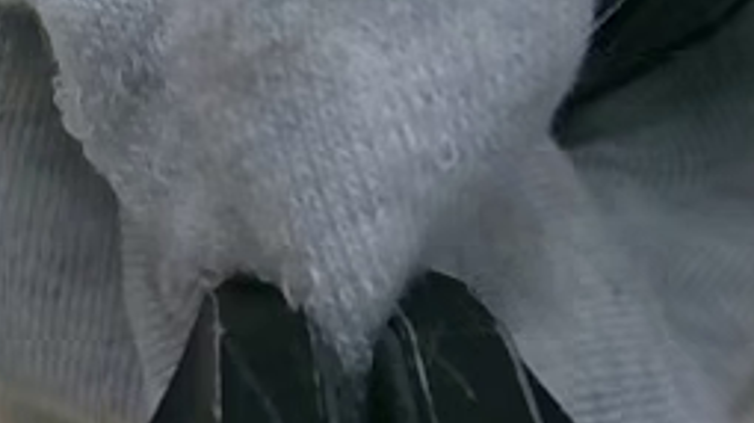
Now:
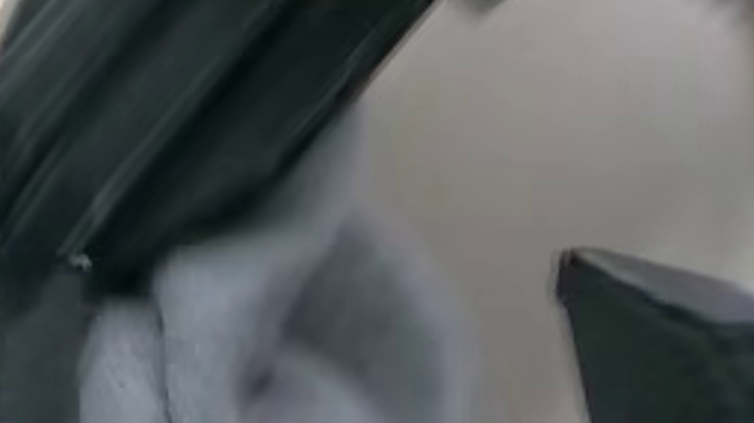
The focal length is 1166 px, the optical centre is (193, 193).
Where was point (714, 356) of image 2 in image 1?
on the gripper
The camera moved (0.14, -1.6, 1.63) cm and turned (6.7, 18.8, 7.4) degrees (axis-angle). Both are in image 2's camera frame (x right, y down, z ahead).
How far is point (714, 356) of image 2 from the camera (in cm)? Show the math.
Same point in image 1: it moves with the camera, so can't triangulate
Estimated depth ≈ 7.2 cm
